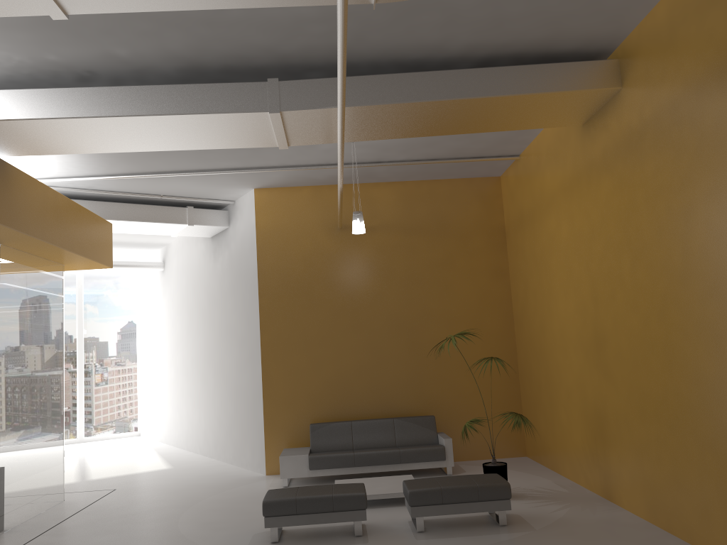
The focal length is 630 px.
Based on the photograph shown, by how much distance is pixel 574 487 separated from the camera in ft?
24.7

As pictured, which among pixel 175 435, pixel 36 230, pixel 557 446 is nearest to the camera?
pixel 36 230

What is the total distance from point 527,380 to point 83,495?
6.66 meters

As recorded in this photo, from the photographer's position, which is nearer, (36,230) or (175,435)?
(36,230)

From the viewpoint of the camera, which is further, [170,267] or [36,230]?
[170,267]

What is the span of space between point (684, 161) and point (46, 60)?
18.0 feet

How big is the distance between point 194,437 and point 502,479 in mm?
7969

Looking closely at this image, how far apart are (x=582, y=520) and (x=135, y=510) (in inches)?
207

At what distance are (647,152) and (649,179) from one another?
0.23 m

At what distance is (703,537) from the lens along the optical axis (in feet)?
16.6

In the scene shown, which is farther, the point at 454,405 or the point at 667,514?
the point at 454,405

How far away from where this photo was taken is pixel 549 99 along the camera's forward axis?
241 inches

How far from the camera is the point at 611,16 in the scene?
5453mm

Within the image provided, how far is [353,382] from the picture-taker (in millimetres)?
9835

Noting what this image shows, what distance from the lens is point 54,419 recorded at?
8.48 meters

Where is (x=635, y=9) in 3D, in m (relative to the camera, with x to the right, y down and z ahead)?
(2.31, -2.24, 5.36)

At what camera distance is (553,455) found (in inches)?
336

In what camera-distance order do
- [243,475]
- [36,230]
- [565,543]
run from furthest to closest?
[243,475] → [36,230] → [565,543]

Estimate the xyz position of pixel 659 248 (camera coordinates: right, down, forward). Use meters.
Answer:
(2.57, -0.21, 5.48)

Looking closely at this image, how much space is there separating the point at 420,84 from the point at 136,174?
492 centimetres

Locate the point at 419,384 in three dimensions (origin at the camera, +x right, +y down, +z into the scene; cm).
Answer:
(87, 175, 988)

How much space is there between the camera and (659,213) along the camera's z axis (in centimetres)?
543

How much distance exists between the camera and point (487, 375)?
32.6ft
